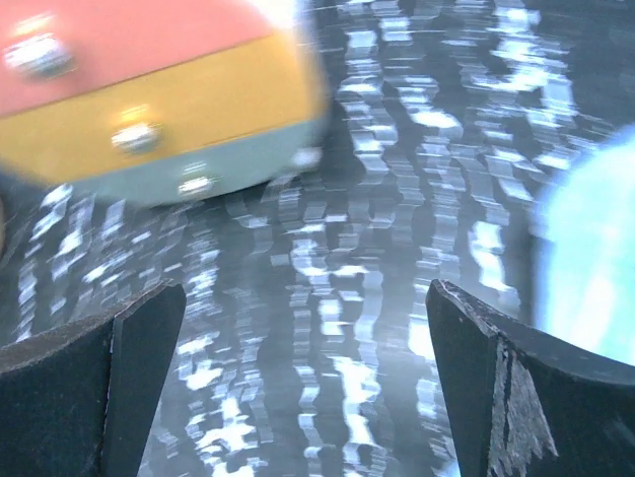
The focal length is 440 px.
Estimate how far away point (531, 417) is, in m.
0.078
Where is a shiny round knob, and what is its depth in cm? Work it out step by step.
Pixel: (39, 58)
Edge pixels: (14, 71), (64, 46)
Span in pixels = sqrt((64 - 14)**2 + (71 - 46)**2) = 56 px
Physical span ~ 2.7 cm
Distance = focal length * physical span / span in pixels = 440 * 2.7 / 56 = 21.2 cm
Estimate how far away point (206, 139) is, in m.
0.301
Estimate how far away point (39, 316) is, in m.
0.419
